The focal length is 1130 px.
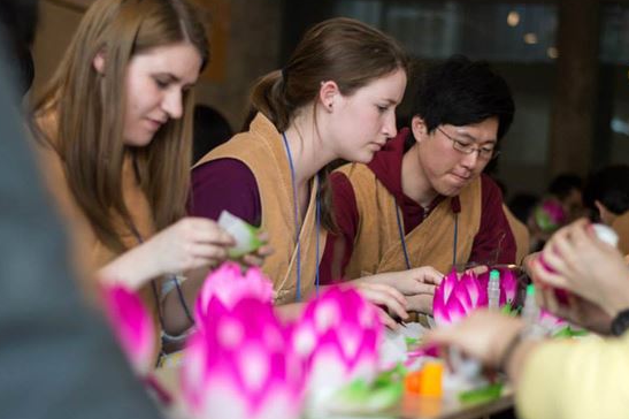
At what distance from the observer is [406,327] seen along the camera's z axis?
2853 millimetres

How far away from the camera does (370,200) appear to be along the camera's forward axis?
370cm

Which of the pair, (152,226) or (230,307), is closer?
(230,307)

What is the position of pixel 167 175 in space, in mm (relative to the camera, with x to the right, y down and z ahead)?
(-327, -75, 2520)

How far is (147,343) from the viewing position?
1579 millimetres

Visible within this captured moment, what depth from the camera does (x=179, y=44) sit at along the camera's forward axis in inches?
92.4

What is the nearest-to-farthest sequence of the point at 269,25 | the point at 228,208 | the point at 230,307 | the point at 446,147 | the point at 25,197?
the point at 25,197 → the point at 230,307 → the point at 228,208 → the point at 446,147 → the point at 269,25

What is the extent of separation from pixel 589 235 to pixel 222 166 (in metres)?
1.27

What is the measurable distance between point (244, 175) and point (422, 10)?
298 inches

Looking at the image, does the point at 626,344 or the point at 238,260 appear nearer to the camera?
the point at 626,344

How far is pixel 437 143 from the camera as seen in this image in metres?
3.66

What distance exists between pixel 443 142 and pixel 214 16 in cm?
534

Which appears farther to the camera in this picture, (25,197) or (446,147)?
(446,147)

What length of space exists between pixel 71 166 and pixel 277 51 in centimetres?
807

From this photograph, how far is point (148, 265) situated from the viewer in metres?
2.02

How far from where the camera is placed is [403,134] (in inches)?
154

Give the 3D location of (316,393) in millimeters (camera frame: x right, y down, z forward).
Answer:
(3, 259, 1603)

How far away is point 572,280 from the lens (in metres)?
1.84

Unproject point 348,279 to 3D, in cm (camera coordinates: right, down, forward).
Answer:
(11, 22, 359)

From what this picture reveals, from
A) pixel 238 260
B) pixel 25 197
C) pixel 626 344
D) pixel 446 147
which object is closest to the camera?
pixel 25 197

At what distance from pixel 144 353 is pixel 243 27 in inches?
319

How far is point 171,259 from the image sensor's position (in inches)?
79.2

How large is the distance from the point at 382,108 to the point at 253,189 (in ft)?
1.52
